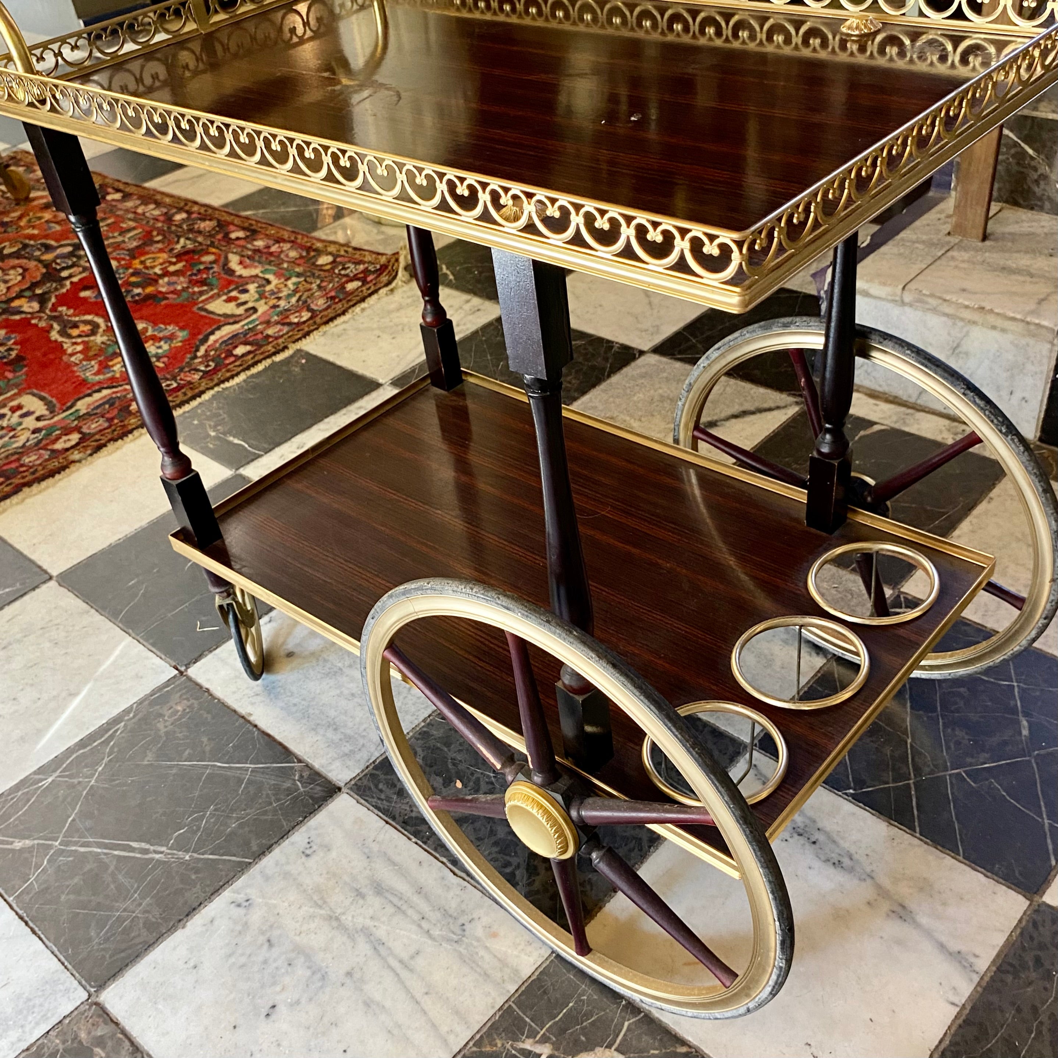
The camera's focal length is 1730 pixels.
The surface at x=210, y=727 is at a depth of 1.5 m.
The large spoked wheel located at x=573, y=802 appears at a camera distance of 1.1 m.
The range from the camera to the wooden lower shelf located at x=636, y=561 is 1.3 m.
